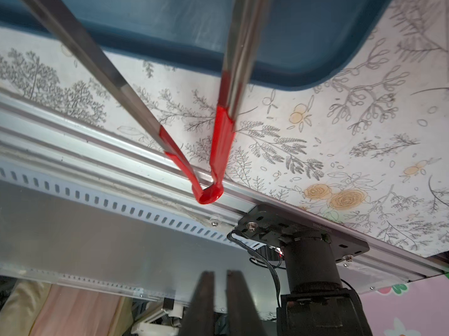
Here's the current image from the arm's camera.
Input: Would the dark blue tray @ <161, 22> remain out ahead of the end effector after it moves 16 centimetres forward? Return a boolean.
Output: false
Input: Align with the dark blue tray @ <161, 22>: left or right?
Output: left
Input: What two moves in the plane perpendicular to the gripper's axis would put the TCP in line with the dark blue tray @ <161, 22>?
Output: left 3.4 centimetres, up 10.5 centimetres
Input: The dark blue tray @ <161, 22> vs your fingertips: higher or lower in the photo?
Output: higher
